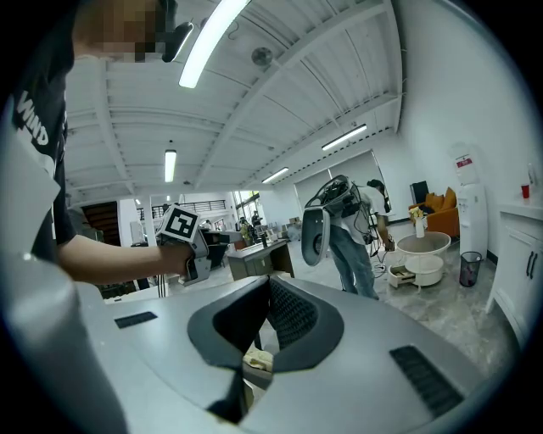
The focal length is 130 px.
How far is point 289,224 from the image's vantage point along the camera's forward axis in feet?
16.254

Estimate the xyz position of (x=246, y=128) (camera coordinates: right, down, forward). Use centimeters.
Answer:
(-48.8, -165.7, 214.0)

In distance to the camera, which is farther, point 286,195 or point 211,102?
point 286,195

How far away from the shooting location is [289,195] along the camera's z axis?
4.829 metres

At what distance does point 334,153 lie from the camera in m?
3.785

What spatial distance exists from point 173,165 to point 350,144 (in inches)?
188.04

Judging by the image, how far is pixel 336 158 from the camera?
3801 millimetres

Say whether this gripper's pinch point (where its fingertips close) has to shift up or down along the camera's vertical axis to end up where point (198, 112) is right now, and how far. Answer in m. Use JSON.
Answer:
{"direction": "up", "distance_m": 1.599}

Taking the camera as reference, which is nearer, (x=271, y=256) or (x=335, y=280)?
(x=335, y=280)

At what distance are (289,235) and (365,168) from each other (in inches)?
140.40

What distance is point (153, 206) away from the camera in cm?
367.7

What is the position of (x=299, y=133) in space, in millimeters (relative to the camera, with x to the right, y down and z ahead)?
(620, -1894, 2633)

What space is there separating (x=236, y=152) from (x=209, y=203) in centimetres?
228.7

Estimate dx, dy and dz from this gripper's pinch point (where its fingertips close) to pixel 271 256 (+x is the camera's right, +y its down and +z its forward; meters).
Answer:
(0.003, 0.632, 1.974)

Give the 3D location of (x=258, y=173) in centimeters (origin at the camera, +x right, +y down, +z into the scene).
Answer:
(-46.9, -143.1, 421.1)

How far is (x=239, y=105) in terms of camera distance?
151.9 centimetres

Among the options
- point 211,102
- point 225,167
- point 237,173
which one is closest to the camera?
point 211,102

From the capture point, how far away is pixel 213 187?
3.949 metres

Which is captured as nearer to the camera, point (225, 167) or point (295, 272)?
point (295, 272)

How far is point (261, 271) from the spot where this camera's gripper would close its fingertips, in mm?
1837

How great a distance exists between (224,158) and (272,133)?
4.326 ft

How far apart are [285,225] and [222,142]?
11.910ft

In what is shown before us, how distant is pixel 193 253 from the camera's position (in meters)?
0.224

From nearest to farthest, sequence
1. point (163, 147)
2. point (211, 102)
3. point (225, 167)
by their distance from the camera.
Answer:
1. point (211, 102)
2. point (163, 147)
3. point (225, 167)

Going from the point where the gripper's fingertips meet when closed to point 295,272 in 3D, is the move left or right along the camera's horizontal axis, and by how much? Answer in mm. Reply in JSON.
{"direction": "right", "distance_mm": 445}

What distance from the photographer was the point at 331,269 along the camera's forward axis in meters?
2.006

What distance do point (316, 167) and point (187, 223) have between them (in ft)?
15.385
